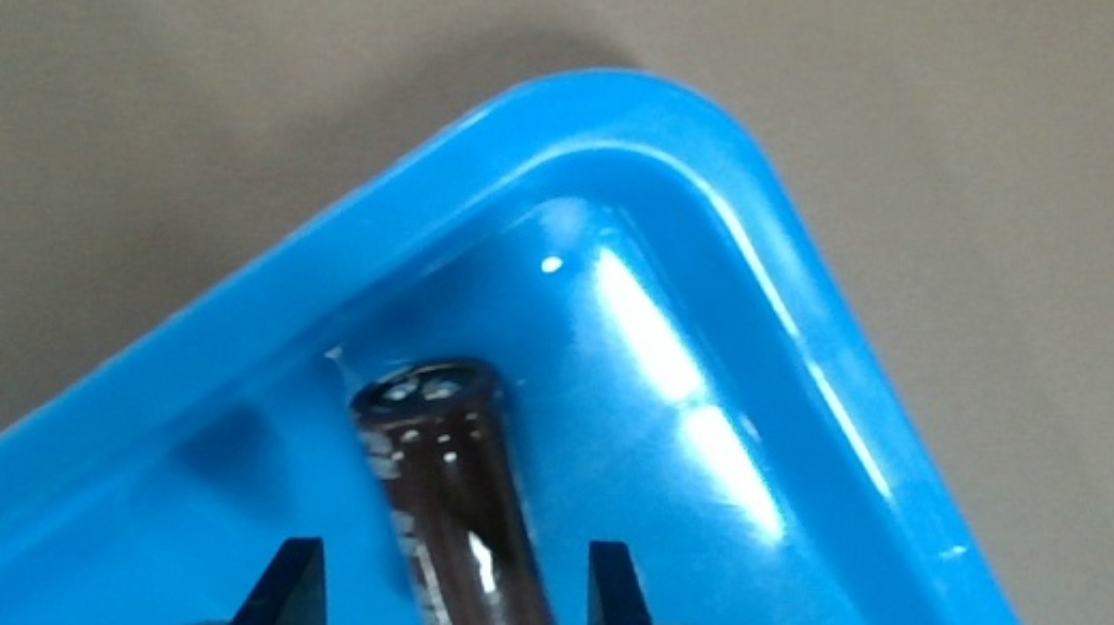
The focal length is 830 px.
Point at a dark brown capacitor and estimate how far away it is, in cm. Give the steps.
Pixel: (459, 525)
Endpoints: (398, 540), (522, 512)
Size in pixels = √((522 - 398)² + (540 - 512)²) = 127 px
Real size ≈ 2.4 cm
Distance from the camera = focal length · real size / size in pixels = 830 · 2.4 / 127 = 15.7 cm
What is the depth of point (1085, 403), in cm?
19.9
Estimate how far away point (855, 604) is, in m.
0.200
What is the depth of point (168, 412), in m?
0.140
